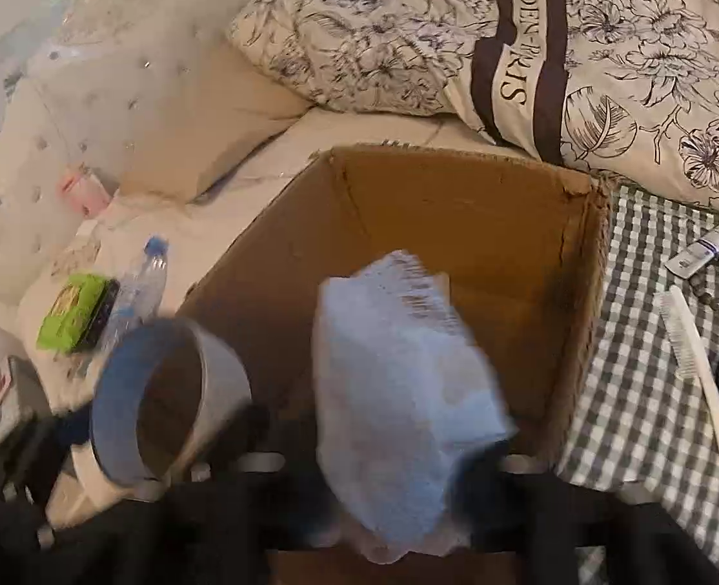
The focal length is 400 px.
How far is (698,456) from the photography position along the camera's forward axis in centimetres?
19.4

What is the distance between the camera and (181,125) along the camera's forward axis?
721 mm

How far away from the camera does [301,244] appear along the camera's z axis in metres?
0.312

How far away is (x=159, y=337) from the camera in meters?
0.172

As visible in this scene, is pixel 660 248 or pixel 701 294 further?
pixel 660 248

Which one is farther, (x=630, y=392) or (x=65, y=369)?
(x=65, y=369)

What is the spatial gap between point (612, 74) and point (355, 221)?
0.394m

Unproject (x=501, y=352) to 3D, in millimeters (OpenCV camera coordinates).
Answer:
(114, 49, 307)

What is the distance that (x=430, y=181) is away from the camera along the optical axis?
11.04 inches

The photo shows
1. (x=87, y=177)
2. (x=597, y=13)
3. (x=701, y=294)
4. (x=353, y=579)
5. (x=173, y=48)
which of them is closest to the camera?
(x=353, y=579)

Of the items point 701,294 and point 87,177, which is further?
point 87,177

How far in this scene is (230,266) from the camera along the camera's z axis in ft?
0.864

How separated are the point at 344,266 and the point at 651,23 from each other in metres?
0.595

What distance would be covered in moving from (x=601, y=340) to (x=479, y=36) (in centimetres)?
41.3

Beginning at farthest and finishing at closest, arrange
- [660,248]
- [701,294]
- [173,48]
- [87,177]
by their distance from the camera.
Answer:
1. [173,48]
2. [87,177]
3. [660,248]
4. [701,294]

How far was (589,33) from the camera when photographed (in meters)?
0.436

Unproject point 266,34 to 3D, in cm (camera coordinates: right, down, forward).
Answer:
(-18.7, -48.9, 63.3)

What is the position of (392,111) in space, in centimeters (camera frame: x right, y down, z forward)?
(5.0, -29.8, 60.9)

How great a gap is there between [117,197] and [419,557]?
3.070ft

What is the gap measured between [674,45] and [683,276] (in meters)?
0.382

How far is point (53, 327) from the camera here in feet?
1.413

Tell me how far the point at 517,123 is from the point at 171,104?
78.4 centimetres

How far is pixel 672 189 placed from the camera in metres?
0.319
